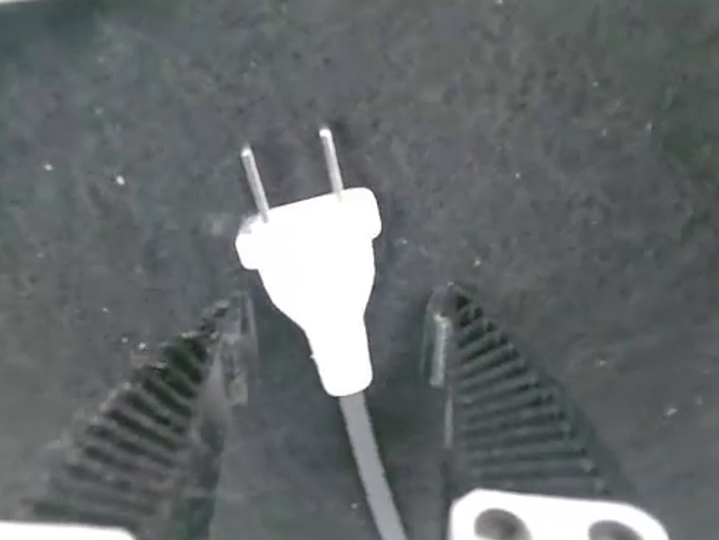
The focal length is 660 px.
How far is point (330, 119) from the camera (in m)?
0.11
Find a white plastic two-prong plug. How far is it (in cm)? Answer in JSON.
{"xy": [310, 248], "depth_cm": 11.2}
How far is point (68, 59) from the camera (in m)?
0.11
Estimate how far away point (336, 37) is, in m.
0.11
